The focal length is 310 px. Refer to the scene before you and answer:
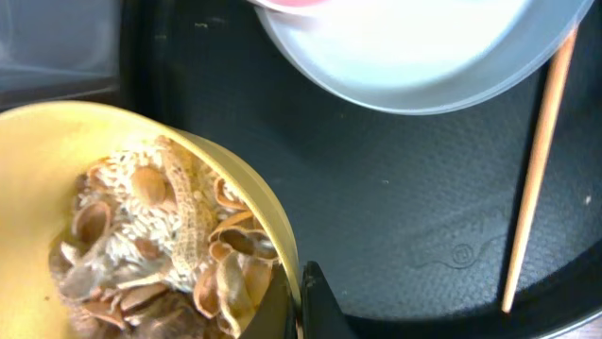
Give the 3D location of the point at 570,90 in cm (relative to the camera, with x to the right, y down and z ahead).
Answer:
(16.2, -4.8, 18.1)

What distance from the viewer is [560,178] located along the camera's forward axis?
0.190 m

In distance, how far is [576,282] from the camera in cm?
19.6

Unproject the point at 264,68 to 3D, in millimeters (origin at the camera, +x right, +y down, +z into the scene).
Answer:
(-24, -66, 199)

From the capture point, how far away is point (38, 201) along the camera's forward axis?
124mm

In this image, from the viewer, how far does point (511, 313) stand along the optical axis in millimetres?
203

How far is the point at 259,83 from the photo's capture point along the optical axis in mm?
201

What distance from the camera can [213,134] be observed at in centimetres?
20.9

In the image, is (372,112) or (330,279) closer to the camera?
(372,112)

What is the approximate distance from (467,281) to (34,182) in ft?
0.806

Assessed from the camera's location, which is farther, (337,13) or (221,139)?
(221,139)

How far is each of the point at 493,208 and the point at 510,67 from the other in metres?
0.087

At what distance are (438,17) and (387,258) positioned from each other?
156 millimetres

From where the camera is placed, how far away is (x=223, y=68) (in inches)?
7.92

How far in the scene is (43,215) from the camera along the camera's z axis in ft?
0.417

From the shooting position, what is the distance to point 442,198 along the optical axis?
0.655 feet

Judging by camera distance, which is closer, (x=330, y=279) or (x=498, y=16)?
(x=498, y=16)

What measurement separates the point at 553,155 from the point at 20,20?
35.8 cm

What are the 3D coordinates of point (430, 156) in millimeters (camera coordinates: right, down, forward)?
(83, -9, 196)

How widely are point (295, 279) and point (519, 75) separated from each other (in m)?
0.169

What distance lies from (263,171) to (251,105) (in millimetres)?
45
